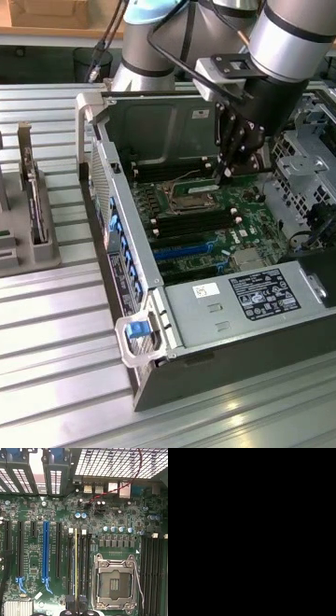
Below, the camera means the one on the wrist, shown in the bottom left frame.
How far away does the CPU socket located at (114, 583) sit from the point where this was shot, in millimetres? It's 280 millimetres away.
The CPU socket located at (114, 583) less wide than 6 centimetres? nope
